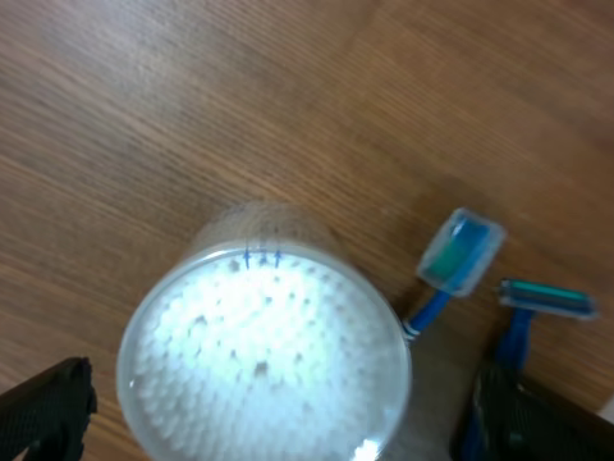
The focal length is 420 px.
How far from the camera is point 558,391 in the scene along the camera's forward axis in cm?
22.1

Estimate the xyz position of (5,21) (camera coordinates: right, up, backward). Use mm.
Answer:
(-121, 84, -159)

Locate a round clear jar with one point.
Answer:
(266, 354)

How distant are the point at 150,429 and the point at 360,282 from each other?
0.072m

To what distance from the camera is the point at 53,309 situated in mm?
189

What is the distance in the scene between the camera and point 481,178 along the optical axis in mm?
191

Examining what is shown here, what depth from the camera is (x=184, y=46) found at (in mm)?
167

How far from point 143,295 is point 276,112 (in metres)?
0.104

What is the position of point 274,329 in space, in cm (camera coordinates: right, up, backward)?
(-0.9, -2.7, -11.2)

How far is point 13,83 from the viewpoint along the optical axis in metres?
0.165

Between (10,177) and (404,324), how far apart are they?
188 mm

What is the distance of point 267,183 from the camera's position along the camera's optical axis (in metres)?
0.183

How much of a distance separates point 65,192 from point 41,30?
66 millimetres

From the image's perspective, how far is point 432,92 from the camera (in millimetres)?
180

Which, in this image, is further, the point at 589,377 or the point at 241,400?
the point at 589,377

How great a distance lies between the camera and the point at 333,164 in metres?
0.184

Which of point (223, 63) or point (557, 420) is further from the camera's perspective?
point (223, 63)

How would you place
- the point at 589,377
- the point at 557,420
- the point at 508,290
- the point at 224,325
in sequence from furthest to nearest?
the point at 589,377
the point at 508,290
the point at 224,325
the point at 557,420
